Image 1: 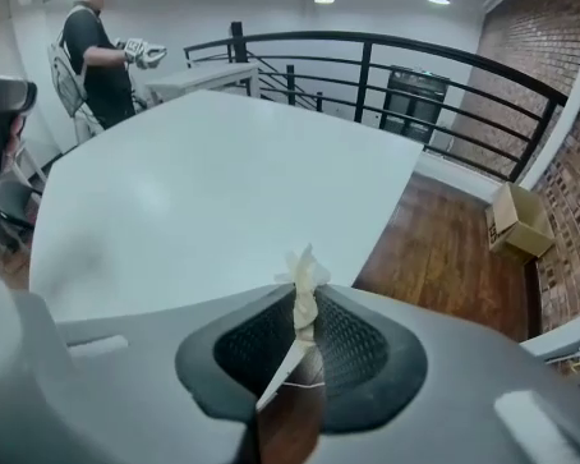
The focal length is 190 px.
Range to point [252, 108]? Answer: 408 millimeters
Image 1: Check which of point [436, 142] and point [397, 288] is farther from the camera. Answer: point [436, 142]
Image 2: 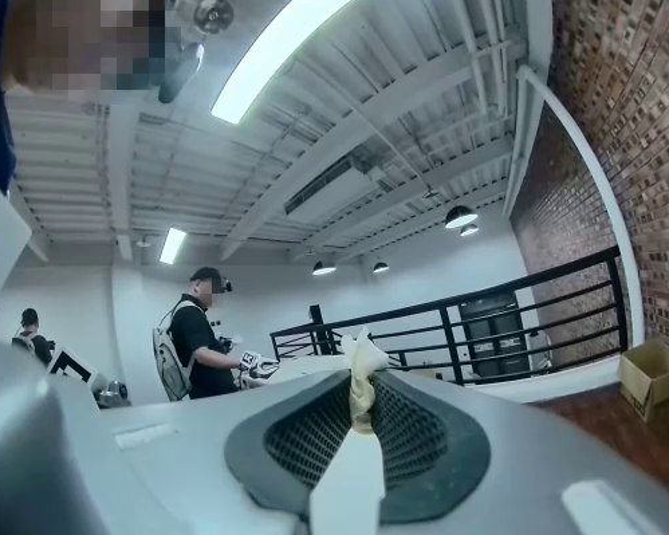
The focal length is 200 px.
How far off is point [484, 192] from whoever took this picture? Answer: 3246 millimeters
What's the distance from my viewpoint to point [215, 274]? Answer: 1298 millimeters
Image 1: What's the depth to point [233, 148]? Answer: 294 millimeters
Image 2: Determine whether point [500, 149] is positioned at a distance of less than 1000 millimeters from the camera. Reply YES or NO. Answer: NO
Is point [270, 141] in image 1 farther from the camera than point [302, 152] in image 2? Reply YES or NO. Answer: NO
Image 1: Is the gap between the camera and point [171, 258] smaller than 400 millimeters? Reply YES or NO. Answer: YES
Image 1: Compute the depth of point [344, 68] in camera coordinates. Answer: 3406 millimeters
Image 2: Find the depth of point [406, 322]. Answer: 4996 millimeters
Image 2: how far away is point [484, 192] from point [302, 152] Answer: 3553 millimeters
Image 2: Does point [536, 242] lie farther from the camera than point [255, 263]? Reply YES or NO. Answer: NO
